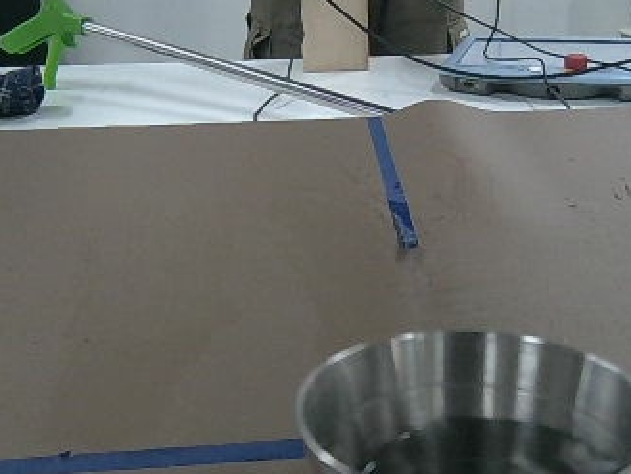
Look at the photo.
how far away is the spot at column 536, row 48 from the camera in this shot
[mm] Answer in JSON. Answer: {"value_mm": 1195}
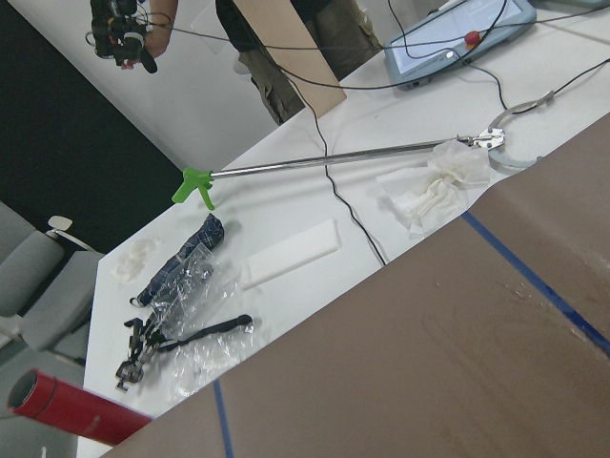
how far away is the spot at column 334, row 259 from the camera in this shot
[mm] Answer in JSON. Answer: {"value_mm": 769}
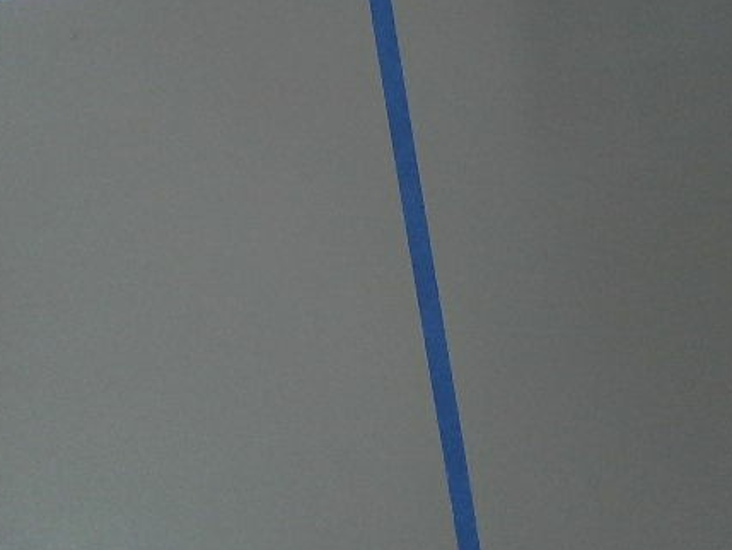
how far away is the spot at column 606, row 405 from the camera in this shot
[mm] Answer in JSON. Answer: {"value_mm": 380}
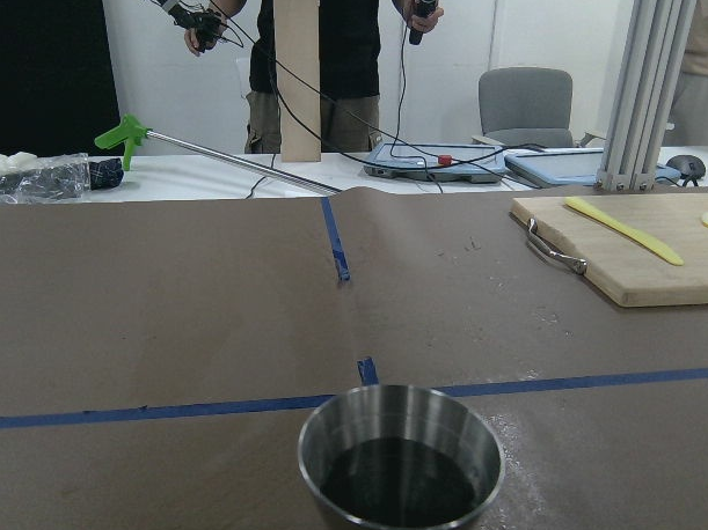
how far away is the spot at column 102, row 328 from the camera in this shot
[mm] Answer in JSON. Answer: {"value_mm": 395}
